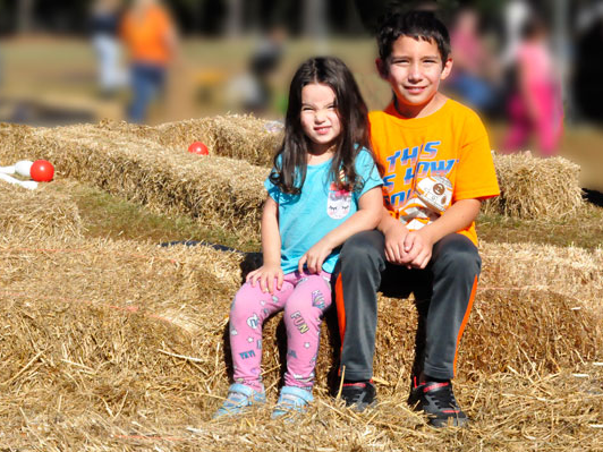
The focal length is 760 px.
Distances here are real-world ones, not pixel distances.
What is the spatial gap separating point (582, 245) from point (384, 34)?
2968mm

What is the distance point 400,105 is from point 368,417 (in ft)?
4.73

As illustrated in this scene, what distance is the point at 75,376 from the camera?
3531mm

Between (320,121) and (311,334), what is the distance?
95cm

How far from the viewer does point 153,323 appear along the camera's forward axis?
3.49m

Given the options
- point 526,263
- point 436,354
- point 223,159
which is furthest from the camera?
point 223,159

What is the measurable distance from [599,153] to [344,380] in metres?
1.91

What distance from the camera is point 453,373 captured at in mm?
3175

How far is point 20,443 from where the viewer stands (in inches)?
112

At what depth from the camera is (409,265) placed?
330cm

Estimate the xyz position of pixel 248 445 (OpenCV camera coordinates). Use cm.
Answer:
(-20, 82, 281)

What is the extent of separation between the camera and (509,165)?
21.9 ft

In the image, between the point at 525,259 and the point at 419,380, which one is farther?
the point at 525,259

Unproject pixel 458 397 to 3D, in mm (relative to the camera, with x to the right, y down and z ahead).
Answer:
(707, 771, 3421)

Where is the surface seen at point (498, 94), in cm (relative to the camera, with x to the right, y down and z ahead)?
(59, -40, 229)

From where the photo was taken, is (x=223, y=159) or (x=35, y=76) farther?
(x=223, y=159)

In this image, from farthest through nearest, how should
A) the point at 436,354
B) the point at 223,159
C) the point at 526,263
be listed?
the point at 223,159
the point at 526,263
the point at 436,354

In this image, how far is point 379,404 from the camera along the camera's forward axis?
3260mm

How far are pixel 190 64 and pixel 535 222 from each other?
3.76 metres

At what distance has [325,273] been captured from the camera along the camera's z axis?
337cm

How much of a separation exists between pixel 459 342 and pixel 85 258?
82.2 inches

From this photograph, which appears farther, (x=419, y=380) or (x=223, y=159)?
(x=223, y=159)

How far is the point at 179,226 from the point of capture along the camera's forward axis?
6524mm
